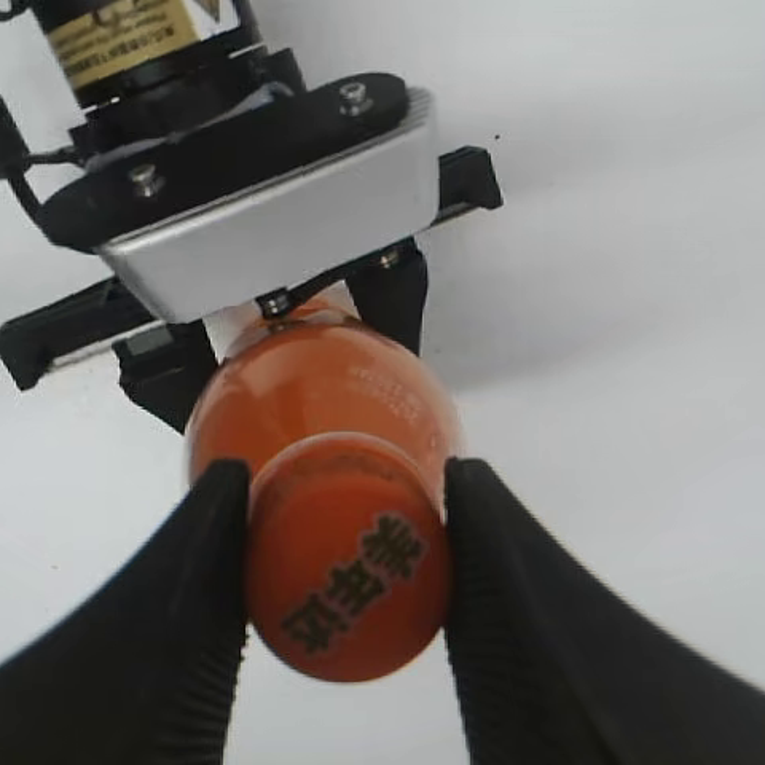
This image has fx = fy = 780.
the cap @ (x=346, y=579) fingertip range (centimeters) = 1.9
